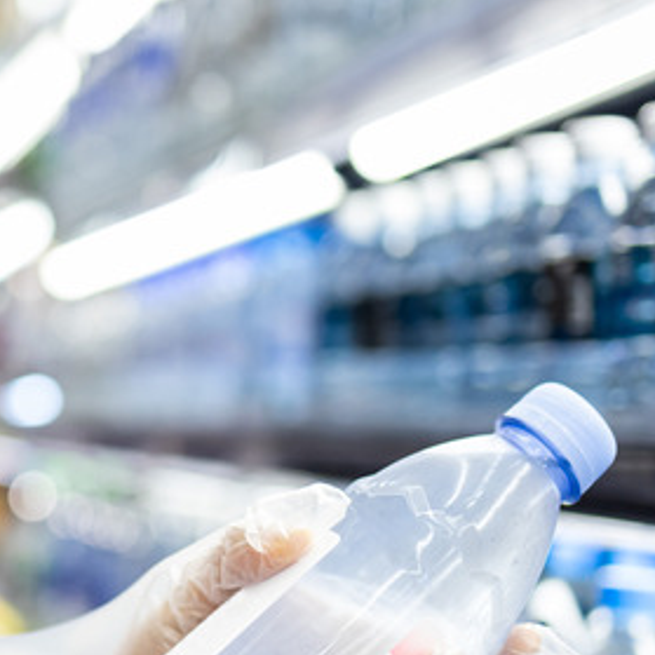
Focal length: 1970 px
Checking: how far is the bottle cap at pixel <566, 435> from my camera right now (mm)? 617 millimeters
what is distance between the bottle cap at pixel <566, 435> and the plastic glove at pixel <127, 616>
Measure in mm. 168 millimeters
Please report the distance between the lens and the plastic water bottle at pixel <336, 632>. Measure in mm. 618 millimeters
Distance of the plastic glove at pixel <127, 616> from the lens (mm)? 692 millimeters
